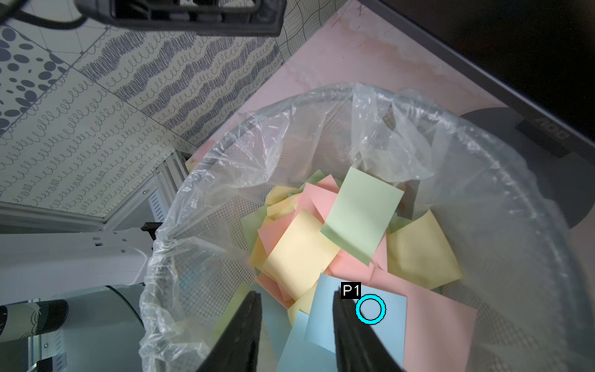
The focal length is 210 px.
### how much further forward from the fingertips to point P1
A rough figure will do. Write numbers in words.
Four centimetres.

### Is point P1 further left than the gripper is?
No.

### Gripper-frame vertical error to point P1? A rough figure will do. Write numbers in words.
Down: seven centimetres.

